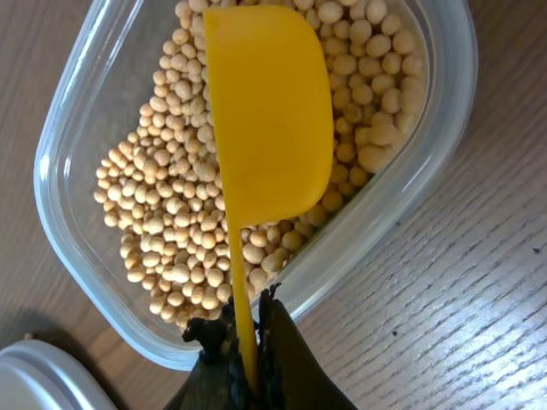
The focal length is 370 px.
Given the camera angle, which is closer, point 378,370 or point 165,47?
point 165,47

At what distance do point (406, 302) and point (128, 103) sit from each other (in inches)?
6.02

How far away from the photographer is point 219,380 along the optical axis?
0.065 m

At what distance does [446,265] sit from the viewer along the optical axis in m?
0.165

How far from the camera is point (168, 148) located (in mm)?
164

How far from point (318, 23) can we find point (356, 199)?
0.186ft

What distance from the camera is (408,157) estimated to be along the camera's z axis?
0.100 metres

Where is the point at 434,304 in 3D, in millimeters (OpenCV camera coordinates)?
(71, 44, 169)

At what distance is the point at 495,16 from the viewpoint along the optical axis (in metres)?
0.142

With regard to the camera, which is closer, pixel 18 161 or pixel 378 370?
pixel 378 370

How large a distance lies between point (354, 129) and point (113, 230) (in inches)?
4.59

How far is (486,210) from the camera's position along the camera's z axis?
155mm

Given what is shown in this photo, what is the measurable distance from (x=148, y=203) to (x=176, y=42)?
0.071 metres

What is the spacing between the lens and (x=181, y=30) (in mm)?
140

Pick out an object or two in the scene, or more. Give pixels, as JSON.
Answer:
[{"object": "clear tub", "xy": [47, 187]}, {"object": "yellow scoop", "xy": [266, 114]}]

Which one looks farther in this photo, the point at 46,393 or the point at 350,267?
the point at 46,393

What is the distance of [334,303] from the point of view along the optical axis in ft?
0.617

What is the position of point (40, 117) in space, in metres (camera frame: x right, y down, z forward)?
(-0.165, -0.062, 0.248)
